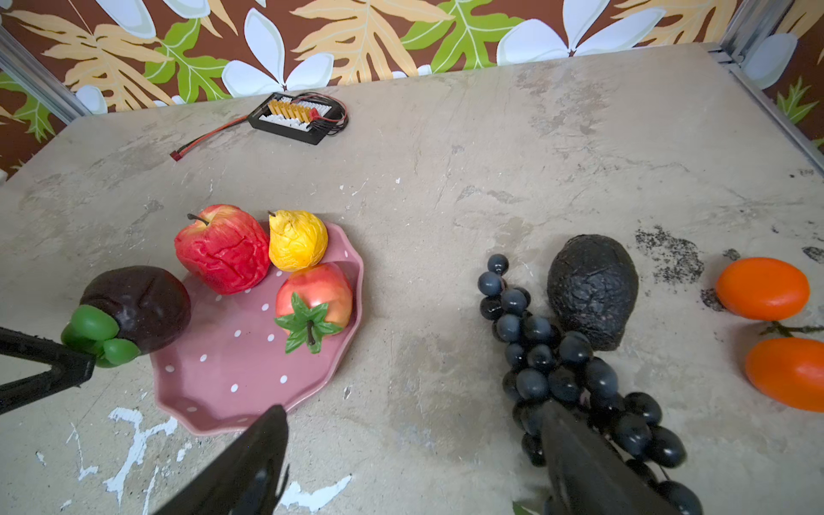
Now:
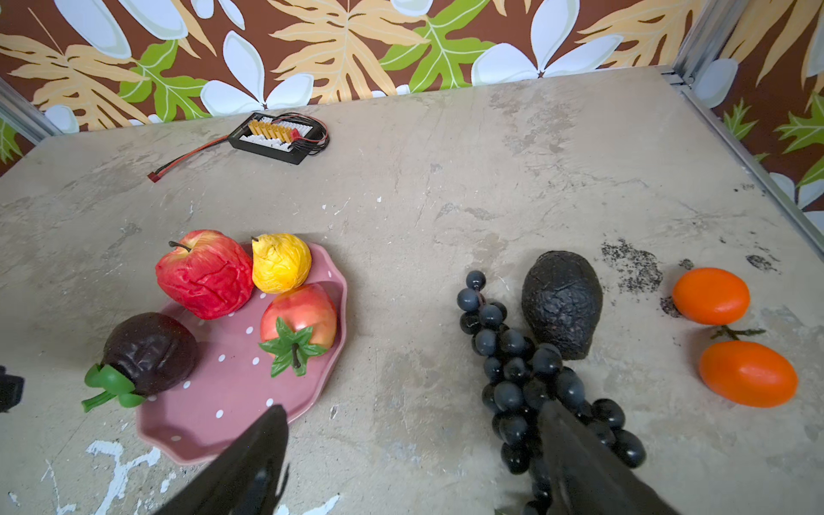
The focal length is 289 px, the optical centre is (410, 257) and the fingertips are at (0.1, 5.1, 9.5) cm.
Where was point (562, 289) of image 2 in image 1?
[594, 275]
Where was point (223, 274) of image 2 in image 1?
[240, 249]
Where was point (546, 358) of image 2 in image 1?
[575, 347]
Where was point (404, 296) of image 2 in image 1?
[421, 279]
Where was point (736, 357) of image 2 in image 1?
[791, 355]
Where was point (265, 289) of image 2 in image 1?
[281, 266]
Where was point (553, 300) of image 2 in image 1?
[583, 286]
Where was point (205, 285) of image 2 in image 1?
[222, 259]
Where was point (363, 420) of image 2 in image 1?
[377, 402]
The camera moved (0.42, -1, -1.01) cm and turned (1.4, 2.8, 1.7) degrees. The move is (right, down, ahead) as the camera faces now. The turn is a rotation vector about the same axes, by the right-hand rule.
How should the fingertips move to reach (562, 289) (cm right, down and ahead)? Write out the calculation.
Match in image 1: (594, 275)
Lens distortion: small
Without the rotation = (594, 275) rotated by (-1.4, -2.8, -1.7) degrees = (576, 276)
Shift in x = 576 - 562 = 14 px
Pixels from centre = 576 - 410 = 166 px
Depth = (focal length · move right - pixels from centre · move ahead) / shift = (289 · 0.42 - 166 · (-1.01)) / 14 = (121.38 - (-167.66)) / 14 = 289.04 / 14 = 20.6 cm
Right of the camera = (x - centre x) · depth / focal length = (562 - 410) · 20.6 / 289 = 10.8 cm
Down from the camera = (y - centre y) · depth / focal length = (289 - 257) · 20.6 / 289 = 2.3 cm
From the fingertips = (right, down, depth) - fingertips = (10.8, 2.3, 20.6) - (0.1, 5.1, 9.5) = (10.7, -2.8, 11.1) cm
Is that point where the fingertips would close? no
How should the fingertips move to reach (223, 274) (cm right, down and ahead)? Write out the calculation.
Match in image 1: (240, 249)
Lens distortion: small, but non-square pixels can throw off triangulation
Estimated depth ≈ 25.5 cm
Right of the camera = (x - centre x) · depth / focal length = (223 - 410) · 25.5 / 289 = -16.5 cm
Down from the camera = (y - centre y) · depth / focal length = (274 - 257) · 25.5 / 289 = 1.5 cm
From the fingertips = (right, down, depth) - fingertips = (-16.5, 1.5, 25.5) - (0.1, 5.1, 9.5) = (-16.6, -3.6, 16.0) cm
Is that point where the fingertips would close? no
